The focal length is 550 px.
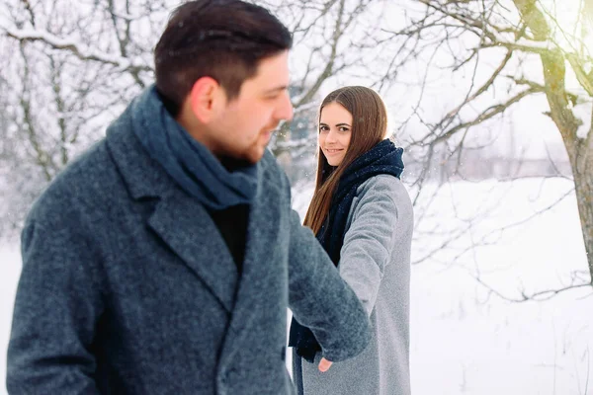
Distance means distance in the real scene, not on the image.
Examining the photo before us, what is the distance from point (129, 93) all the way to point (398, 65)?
4.14m

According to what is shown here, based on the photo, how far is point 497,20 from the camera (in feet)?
12.7

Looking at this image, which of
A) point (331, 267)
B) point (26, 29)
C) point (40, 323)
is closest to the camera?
point (40, 323)

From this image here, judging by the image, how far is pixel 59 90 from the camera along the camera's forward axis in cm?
710

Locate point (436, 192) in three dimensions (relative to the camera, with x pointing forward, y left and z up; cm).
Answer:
(436, -111, 4)

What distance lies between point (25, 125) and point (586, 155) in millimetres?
7828

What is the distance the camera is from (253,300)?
102 cm

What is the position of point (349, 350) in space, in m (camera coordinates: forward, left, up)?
(1.31, -0.13, -0.36)

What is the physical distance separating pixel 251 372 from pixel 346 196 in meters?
1.14

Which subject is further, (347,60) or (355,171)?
(347,60)

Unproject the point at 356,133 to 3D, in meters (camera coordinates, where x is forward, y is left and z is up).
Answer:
(2.16, -0.24, 0.25)

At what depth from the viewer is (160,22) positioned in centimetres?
635

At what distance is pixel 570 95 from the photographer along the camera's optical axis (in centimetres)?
365

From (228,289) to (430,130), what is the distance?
9.19ft

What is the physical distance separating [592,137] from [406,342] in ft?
6.94

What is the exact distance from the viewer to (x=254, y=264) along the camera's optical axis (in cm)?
103

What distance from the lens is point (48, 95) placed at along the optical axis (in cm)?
745

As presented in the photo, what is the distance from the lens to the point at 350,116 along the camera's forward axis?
2.19 metres

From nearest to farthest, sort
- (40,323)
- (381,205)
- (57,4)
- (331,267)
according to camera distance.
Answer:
(40,323) → (331,267) → (381,205) → (57,4)

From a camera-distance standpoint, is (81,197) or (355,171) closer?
(81,197)

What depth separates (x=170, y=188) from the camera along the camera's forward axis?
972mm

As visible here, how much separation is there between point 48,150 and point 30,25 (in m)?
3.02
